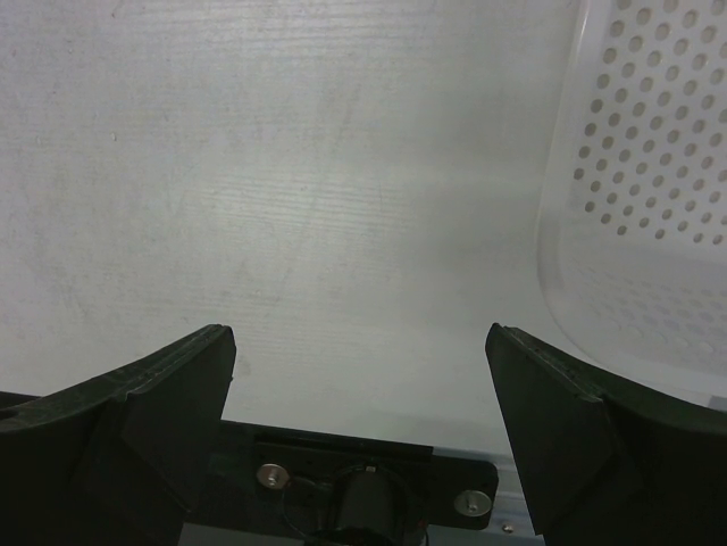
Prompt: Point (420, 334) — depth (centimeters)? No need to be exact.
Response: 31 centimeters

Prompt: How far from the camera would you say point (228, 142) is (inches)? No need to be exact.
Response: 11 inches

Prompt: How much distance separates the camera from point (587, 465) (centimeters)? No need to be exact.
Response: 8 centimeters

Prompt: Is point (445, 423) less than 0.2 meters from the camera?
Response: No

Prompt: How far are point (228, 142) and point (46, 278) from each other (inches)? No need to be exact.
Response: 7 inches

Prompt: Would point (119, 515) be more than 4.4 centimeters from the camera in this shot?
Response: Yes

